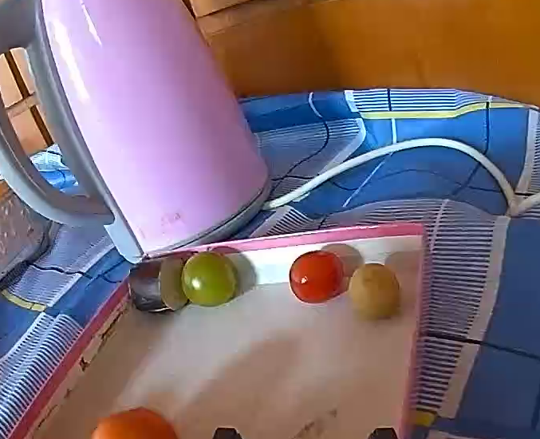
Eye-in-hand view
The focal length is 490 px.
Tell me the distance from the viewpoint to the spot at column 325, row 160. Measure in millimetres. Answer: Approx. 440 mm.
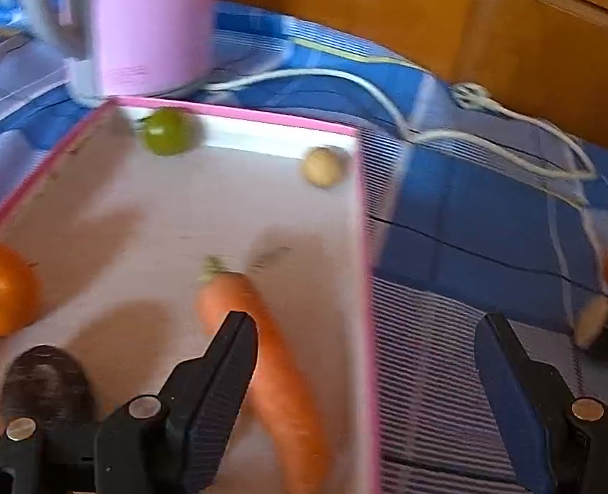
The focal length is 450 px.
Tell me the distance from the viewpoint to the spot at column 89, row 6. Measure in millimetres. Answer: Approx. 277 mm.
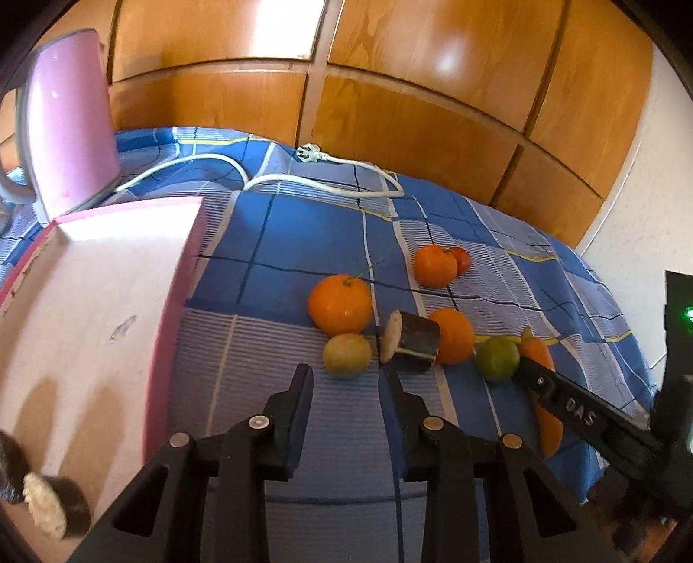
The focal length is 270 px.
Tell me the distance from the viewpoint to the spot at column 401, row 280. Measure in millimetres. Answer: Approx. 223 mm.
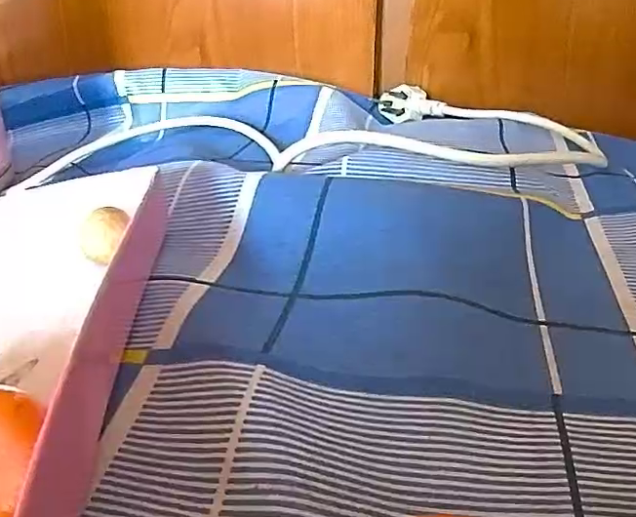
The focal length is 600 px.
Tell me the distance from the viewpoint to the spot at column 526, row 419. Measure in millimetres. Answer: Approx. 165 mm.
